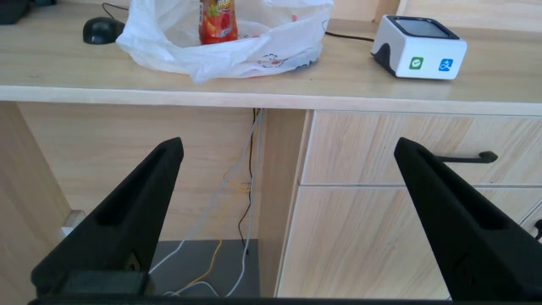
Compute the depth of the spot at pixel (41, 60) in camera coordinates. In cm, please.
About 38.9cm from the camera.
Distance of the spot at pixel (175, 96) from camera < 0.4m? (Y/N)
Y
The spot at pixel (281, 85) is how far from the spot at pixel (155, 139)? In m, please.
It comes to 0.703m.
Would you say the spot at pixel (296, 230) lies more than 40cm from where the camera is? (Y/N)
Y
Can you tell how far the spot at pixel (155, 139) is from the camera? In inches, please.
About 37.1in.
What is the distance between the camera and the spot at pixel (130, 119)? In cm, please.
89.4cm.
